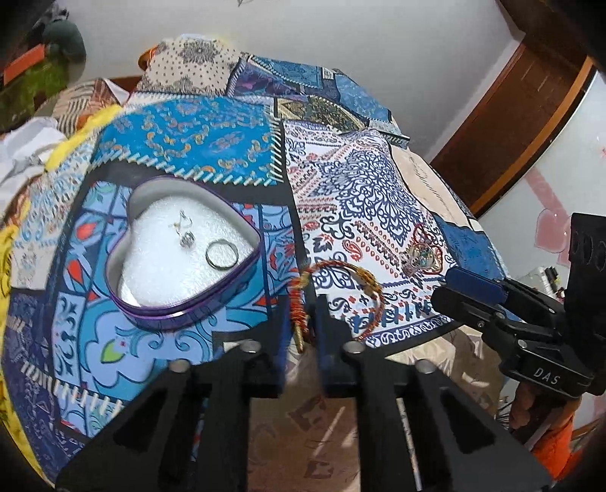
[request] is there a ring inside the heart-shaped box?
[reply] Yes, there's a ring lying in the box.
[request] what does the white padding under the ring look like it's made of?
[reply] It looks like it's made of soft foam.
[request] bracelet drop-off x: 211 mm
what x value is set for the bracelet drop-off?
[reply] The bracelet drop-off x is set to 211 mm.
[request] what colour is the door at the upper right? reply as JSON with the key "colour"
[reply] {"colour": "brown"}
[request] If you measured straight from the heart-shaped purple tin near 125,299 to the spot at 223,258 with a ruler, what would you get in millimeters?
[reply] 66 mm.
